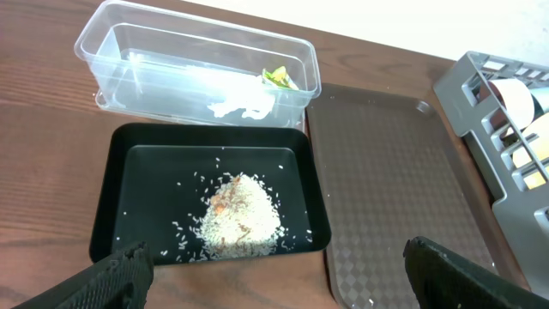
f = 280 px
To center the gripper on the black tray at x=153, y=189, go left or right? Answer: Left
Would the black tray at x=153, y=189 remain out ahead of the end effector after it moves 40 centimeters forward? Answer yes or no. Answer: No
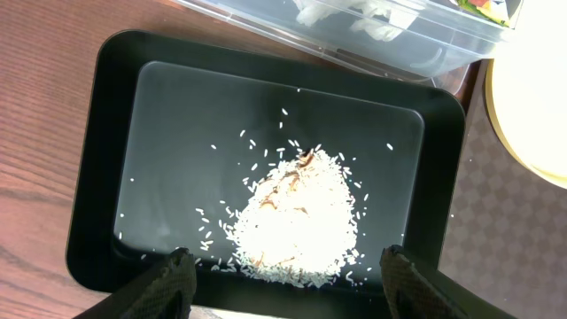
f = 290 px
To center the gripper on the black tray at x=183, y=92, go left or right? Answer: Left
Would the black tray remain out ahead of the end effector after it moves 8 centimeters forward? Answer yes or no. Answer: Yes
